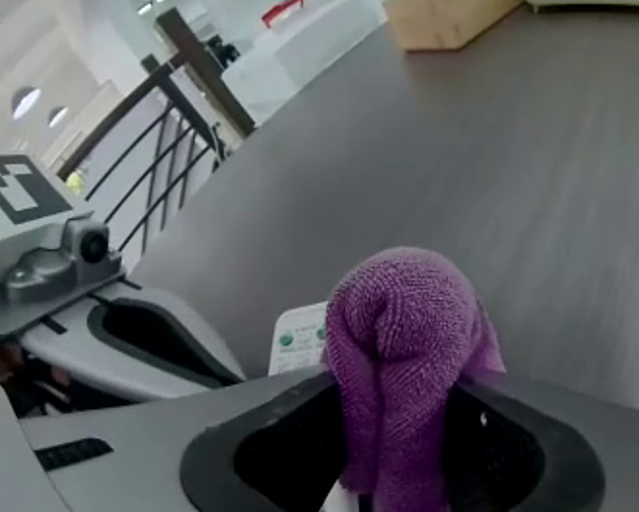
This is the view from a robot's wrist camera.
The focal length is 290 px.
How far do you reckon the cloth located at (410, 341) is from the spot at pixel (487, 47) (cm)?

~36.9 cm

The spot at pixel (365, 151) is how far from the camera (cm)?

~26.4 cm

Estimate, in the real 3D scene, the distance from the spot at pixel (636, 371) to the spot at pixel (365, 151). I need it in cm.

~25.8 cm

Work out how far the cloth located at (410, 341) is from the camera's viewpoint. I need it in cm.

~8.2 cm

